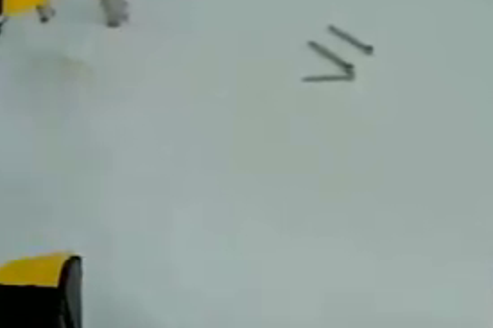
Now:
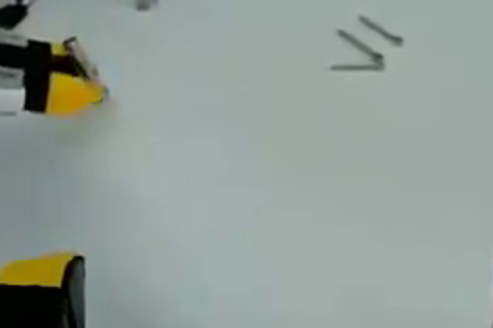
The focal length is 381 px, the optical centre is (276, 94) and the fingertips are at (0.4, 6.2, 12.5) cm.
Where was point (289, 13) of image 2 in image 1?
[260, 25]
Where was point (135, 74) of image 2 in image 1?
[108, 92]
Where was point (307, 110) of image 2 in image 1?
[281, 123]
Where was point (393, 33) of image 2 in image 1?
[363, 41]
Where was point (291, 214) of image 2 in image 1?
[270, 226]
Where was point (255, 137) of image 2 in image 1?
[230, 152]
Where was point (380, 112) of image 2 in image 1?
[356, 120]
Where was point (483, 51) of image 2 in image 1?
[456, 55]
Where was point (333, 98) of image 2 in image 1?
[307, 109]
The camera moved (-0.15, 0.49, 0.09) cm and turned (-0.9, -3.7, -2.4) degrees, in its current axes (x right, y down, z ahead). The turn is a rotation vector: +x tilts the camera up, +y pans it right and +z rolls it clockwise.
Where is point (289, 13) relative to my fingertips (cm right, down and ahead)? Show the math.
Match in image 1: (260, 25)
Lens distortion: small
Without the rotation = (260, 25) rotated by (0.9, 3.7, 2.4) degrees = (288, 19)
Parallax in y = 19 - 13 = 6 px, too small to triangulate
Depth by eye ≈ 35.0 cm
Right of the camera ≈ 1.2 cm
Down from the camera ≈ -7.6 cm
From the fingertips = (right, down, depth) - fingertips = (1.2, -7.6, 35.0) - (0.4, 6.2, 12.5) = (0.8, -13.8, 22.5) cm
Would the fingertips close on that exact spot? no
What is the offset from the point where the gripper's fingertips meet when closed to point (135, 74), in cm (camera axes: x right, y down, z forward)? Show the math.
Match in image 1: (108, 92)
Lens distortion: too large to triangulate
Depth by eye ≈ 32.3 cm
Right of the camera ≈ -12.6 cm
Down from the camera ≈ -1.8 cm
From the fingertips = (right, down, depth) - fingertips = (-12.6, -1.8, 32.3) - (0.4, 6.2, 12.5) = (-13.0, -8.0, 19.8) cm
Would the fingertips close on that exact spot? no
